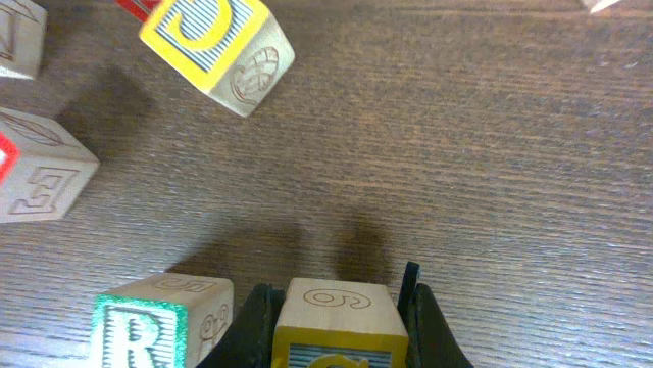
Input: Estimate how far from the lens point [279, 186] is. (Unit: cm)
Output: ~12.1 centimeters.
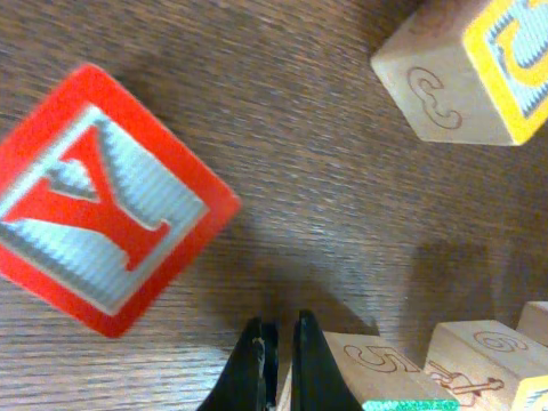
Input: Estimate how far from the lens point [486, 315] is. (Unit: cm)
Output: ~13.5 centimeters.
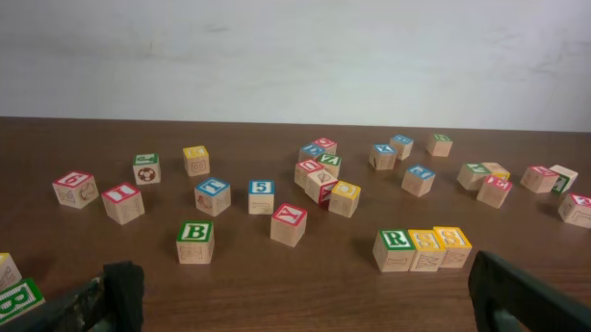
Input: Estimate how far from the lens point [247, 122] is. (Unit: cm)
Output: ~61.7 centimeters.
